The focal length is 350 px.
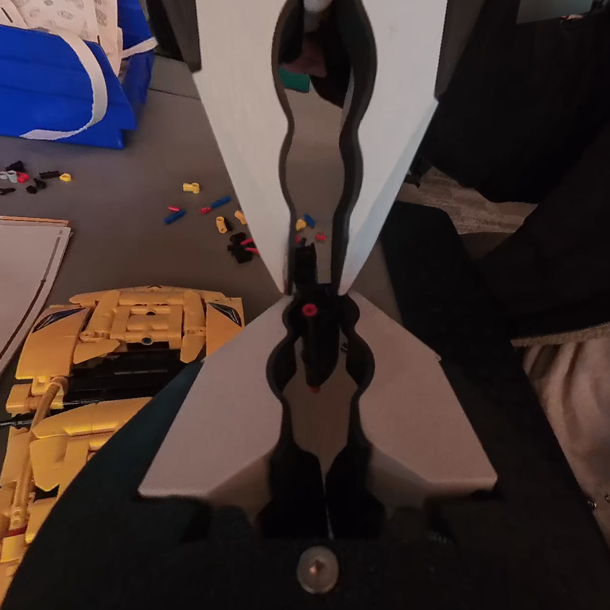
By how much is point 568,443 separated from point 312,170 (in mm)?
407

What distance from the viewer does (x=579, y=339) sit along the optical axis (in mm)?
276

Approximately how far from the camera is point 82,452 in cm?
15.2

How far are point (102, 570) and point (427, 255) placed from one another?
0.363 metres

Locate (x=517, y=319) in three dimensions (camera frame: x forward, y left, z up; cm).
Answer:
(32.1, -20.5, -1.4)

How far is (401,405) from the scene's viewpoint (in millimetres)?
78

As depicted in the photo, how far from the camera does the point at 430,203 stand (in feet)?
5.742

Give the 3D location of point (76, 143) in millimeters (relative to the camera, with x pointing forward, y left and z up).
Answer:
(398, 239, 169)

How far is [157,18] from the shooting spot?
0.100m

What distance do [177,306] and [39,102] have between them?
0.279 meters

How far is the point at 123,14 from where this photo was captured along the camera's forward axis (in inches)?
18.69

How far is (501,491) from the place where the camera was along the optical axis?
6.0 centimetres

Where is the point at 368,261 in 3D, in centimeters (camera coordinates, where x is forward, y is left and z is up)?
(36.9, -7.0, 4.6)

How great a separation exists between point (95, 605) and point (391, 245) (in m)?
0.362

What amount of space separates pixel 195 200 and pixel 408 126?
318 mm

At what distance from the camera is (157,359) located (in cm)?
21.4

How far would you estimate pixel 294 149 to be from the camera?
48.7 centimetres

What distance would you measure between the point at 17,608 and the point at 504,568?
6.9 cm
